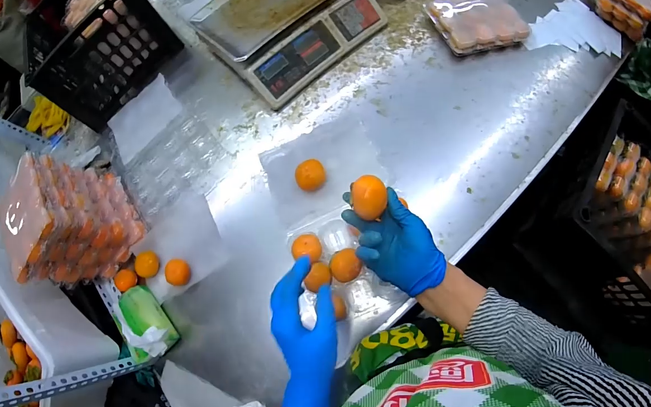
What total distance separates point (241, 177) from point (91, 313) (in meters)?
0.458

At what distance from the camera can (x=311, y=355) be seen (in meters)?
0.339

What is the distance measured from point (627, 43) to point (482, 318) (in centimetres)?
97.6

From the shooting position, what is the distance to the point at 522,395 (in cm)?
17.9

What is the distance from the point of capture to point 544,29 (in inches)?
25.13

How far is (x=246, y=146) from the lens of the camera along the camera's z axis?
68.5cm

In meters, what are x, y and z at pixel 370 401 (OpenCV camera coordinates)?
(0.042, 0.195, 0.297)

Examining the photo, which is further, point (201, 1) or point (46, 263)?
point (201, 1)

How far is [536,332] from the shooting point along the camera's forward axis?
309 mm

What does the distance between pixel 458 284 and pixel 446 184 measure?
10.88 inches

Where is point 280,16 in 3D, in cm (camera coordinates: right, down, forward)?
(-10.0, -39.6, 64.1)

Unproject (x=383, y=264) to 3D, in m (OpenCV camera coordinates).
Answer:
(0.071, 0.075, 0.411)

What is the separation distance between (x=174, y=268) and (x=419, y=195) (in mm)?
472

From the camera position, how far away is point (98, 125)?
761 millimetres

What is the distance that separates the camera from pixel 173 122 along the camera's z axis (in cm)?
73.8

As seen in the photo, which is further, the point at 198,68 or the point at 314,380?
the point at 198,68

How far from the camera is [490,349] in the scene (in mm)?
332

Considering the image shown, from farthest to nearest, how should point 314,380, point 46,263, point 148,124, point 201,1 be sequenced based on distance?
point 201,1, point 148,124, point 46,263, point 314,380

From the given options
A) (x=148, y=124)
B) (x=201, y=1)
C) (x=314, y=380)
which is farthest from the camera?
(x=201, y=1)

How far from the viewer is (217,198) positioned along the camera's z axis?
0.668m

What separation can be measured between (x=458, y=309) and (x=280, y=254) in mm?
344

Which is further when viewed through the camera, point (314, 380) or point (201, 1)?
point (201, 1)

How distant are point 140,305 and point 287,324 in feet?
1.286
